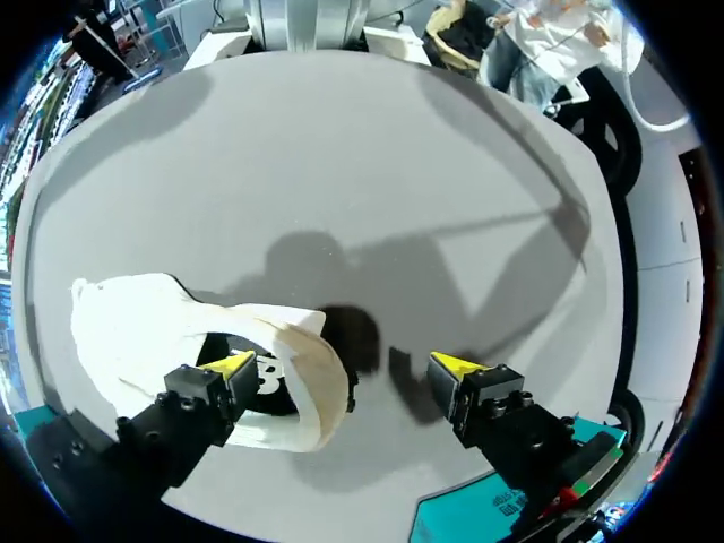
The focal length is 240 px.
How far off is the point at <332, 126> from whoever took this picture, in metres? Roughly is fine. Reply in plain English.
The distance from the camera to the point at <332, 126> is 0.22 m.
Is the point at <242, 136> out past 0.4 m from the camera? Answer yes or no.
No.
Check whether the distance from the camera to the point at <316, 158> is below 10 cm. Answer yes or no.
No.
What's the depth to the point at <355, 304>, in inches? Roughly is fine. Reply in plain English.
The range from the camera to the point at <355, 304> is 8 in.
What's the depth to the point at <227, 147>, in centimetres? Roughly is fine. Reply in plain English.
The estimated depth of the point at <227, 147> from the camera is 20 cm.
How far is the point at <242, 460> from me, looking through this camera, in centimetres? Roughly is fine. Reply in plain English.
In this image, the depth of the point at <242, 460> is roughly 17 cm.
